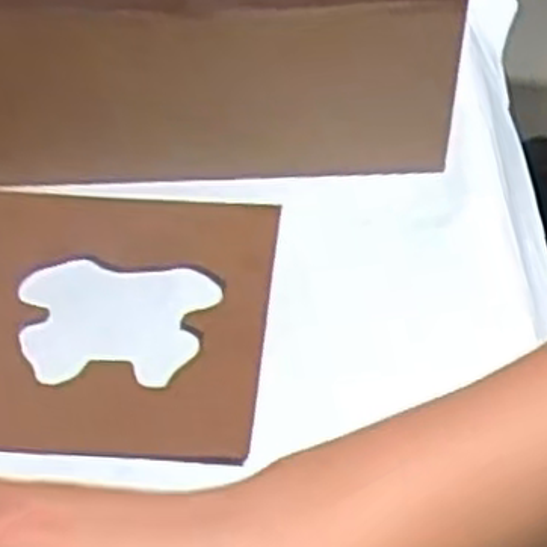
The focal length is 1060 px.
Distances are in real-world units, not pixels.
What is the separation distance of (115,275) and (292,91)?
5.06 inches

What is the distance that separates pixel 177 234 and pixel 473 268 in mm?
360

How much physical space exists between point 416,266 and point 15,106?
38.1 centimetres

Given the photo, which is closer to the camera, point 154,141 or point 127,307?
point 127,307

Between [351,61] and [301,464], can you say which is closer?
[301,464]

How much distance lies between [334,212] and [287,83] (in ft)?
0.849

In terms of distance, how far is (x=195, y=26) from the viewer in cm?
50.4

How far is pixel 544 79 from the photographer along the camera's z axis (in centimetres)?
212.5

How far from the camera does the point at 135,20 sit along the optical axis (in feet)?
1.635

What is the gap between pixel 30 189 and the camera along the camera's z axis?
1.794 feet

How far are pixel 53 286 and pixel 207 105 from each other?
12.1 centimetres

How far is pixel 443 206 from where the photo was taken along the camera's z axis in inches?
30.45

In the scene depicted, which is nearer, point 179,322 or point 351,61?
point 179,322

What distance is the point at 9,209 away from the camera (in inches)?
21.10

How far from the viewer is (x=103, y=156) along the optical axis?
55.5 centimetres

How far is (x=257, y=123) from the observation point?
0.545 metres

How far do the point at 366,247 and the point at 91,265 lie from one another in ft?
1.124

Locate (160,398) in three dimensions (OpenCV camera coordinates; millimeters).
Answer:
(-46, 52, 443)

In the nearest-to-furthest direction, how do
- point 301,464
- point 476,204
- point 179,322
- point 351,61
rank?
point 301,464
point 179,322
point 351,61
point 476,204

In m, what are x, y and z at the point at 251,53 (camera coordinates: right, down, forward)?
(-0.010, -0.106, 0.518)

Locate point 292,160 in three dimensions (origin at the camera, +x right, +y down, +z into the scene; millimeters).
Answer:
(10, -59, 563)

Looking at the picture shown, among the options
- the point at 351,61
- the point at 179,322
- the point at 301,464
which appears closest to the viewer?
the point at 301,464

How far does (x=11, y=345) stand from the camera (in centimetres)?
46.5
